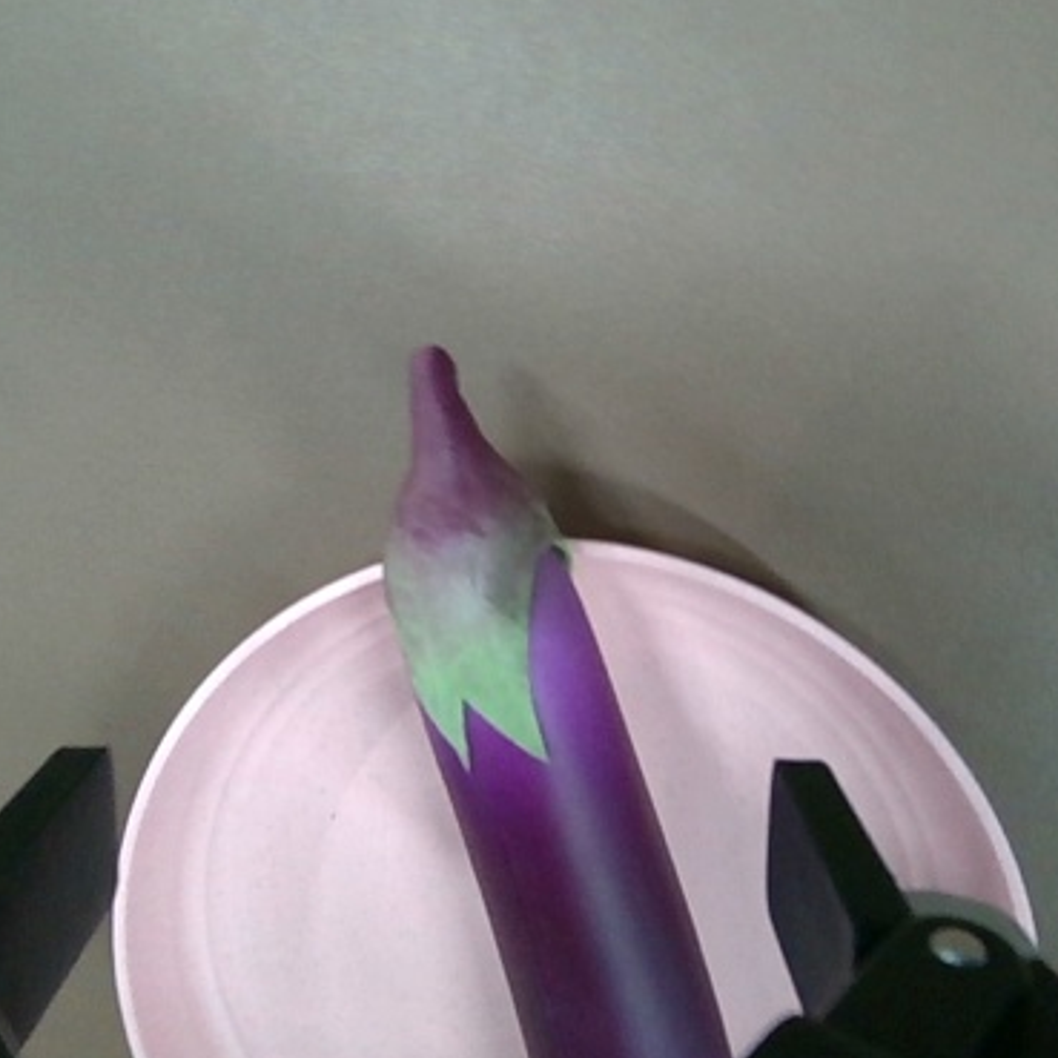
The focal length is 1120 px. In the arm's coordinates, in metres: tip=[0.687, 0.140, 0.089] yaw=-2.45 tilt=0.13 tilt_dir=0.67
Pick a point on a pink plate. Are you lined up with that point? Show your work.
Pink plate: pixel (305, 933)
Where the gripper would land: (473, 753)
Offset right in the image: about -0.054 m
Offset up in the image: about -0.073 m
Image right, in the arm's axes = (cos(yaw), sin(yaw)) = (cos(-2.45), sin(-2.45)) = (-0.770, -0.638)
Image up, in the arm's axes = (-sin(yaw), cos(yaw)) = (0.638, -0.770)
Move = offset right * image right + offset up * image up = -0.054 * (-0.770, -0.638) + (-0.073) * (0.638, -0.770) = (-0.005, 0.091) m
Target = tip + move = (0.687, 0.140) + (-0.005, 0.091) = (0.682, 0.231) m
Distance to move = sqrt((-0.005)^2 + 0.091^2) = 0.091 m
Lined up (within 0.02 m)? 0.091 >= 0.02, so no
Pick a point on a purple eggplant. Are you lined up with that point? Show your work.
Purple eggplant: pixel (514, 692)
Where the gripper would land: (473, 753)
Offset right in the image: about 0.008 m
Offset up in the image: about 0.011 m
Image right, in the arm's axes = (cos(yaw), sin(yaw)) = (cos(-2.45), sin(-2.45)) = (-0.770, -0.638)
Image up, in the arm's axes = (-sin(yaw), cos(yaw)) = (0.638, -0.770)
Move = offset right * image right + offset up * image up = 0.008 * (-0.770, -0.638) + 0.011 * (0.638, -0.770) = (0.001, -0.014) m
Target = tip + move = (0.687, 0.140) + (0.001, -0.014) = (0.688, 0.126) m
Distance to move = sqrt(0.001^2 + (-0.014)^2) = 0.014 m
Lined up (within 0.02 m)? 0.014 < 0.02, so yes
